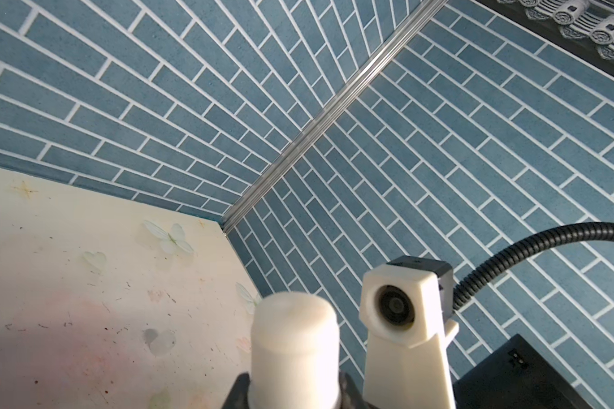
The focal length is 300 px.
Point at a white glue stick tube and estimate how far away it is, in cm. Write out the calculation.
Position in the image: (295, 402)
Edge pixels: (251, 373), (338, 373)
Size in the image = 338 - 251 = 87 px
Physical size ≈ 2.2 cm
Distance = focal length · physical size / size in the image = 300 · 2.2 / 87 = 7.6 cm
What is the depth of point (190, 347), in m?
0.479
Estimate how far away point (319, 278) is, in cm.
76.1
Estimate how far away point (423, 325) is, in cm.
14.0
